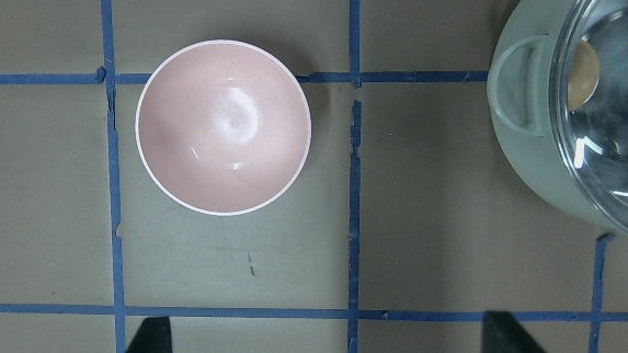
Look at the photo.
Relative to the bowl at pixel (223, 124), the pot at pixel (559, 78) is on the right in the image.
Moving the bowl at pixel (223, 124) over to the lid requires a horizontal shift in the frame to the right.
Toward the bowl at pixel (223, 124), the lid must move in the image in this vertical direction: down.
